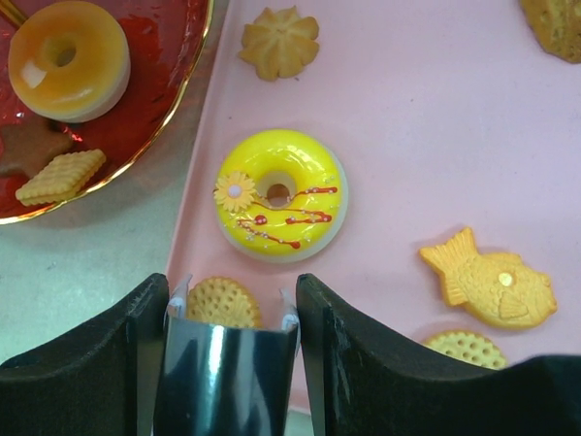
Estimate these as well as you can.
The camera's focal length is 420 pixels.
If you packed items into a bag while scanning the picture left to right, would the golden-orange biscuit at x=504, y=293 go in after the yellow donut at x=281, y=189?
Options: no | yes
yes
Suppose the golden-orange biscuit and the yellow donut trade spots. Would the golden-orange biscuit then be the one farther right in the image?
Options: no | yes
no
